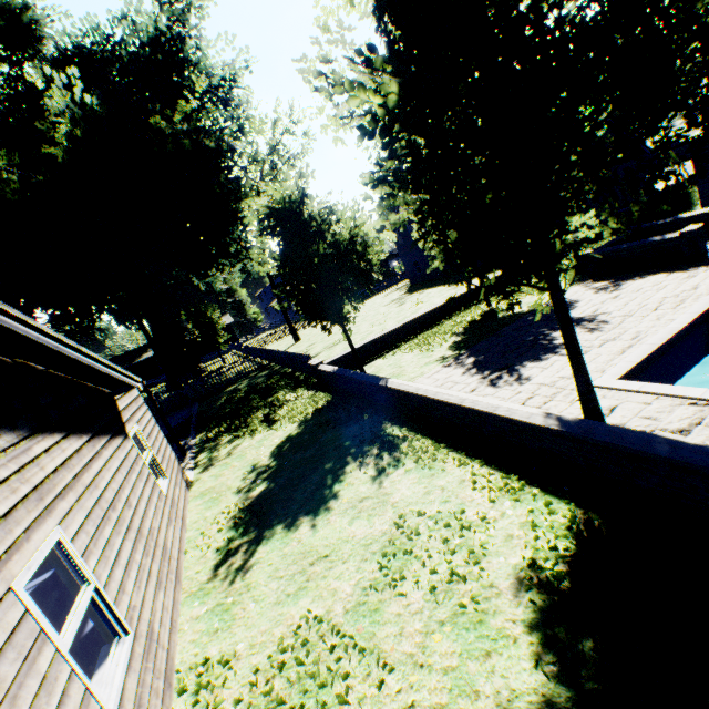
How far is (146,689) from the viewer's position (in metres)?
3.89

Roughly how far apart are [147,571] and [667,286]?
14.0 m

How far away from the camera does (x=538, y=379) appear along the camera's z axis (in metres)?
8.06

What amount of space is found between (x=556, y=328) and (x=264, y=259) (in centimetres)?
990

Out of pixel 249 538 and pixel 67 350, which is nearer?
pixel 67 350

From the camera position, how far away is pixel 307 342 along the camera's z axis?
30406 mm

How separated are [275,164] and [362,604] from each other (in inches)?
1226

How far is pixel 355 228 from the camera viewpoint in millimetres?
11531

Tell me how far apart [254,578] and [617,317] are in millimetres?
10541

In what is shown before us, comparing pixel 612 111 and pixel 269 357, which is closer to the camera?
pixel 612 111

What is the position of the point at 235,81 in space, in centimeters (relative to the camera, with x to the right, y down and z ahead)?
(-1009, -2315, 3005)

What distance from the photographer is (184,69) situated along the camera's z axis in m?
31.8

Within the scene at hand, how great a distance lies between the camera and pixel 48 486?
401 centimetres

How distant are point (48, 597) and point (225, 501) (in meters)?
4.02

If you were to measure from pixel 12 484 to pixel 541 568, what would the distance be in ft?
18.2

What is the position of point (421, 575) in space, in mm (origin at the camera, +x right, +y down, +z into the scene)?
(853, 2813, 4512)

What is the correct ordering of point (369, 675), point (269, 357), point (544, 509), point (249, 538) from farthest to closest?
point (269, 357) → point (249, 538) → point (544, 509) → point (369, 675)

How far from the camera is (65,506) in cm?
414

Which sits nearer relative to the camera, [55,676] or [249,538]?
[55,676]

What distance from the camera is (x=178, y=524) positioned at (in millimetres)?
7730

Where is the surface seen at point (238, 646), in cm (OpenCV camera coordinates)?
(-148, 372, 452)

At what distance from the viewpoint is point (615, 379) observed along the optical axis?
6.78 metres

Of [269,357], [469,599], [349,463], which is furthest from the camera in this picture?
[269,357]
